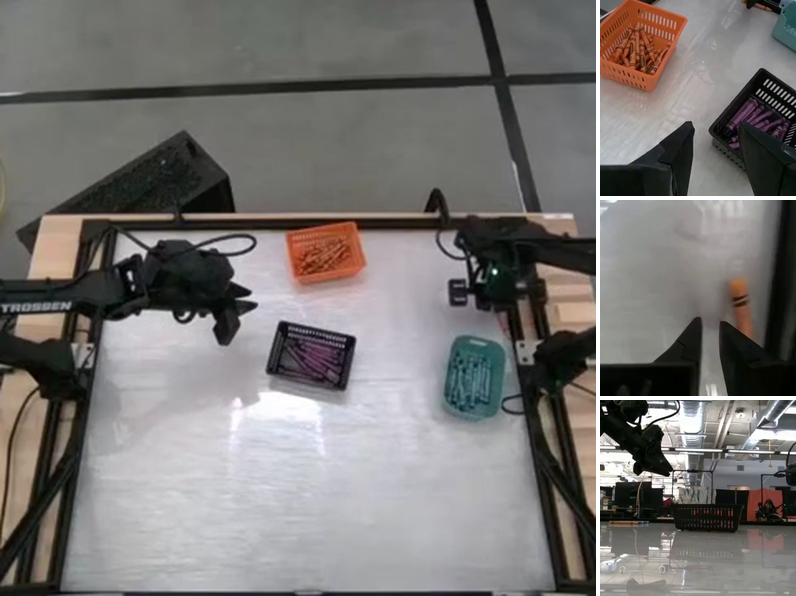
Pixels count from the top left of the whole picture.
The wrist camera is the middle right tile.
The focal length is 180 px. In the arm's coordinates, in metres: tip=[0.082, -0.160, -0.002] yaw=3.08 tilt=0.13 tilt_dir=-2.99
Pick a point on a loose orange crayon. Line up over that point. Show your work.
Loose orange crayon: at (740, 306)
Going straight down, the gripper lands at: (708, 324)
Offset right in the image ≈ 0.018 m
Offset up in the image ≈ 0.013 m
Image right, in the arm's axes = (cos(yaw), sin(yaw)) = (cos(3.08), sin(3.08)) = (-0.998, 0.062)
Image up, in the arm's axes = (-sin(yaw), cos(yaw)) = (-0.062, -0.998)
Move = offset right × image right + offset up × image up = 0.018 × (-0.998, 0.062) + 0.013 × (-0.062, -0.998) = (-0.019, -0.012) m
Target = tip + move = (0.082, -0.160) + (-0.019, -0.012) = (0.063, -0.172) m
Length of the move = √((-0.019)² + (-0.012)²) = 0.022 m
Lined up before moving (within 0.02 m)? 0.022 ≥ 0.02, so no
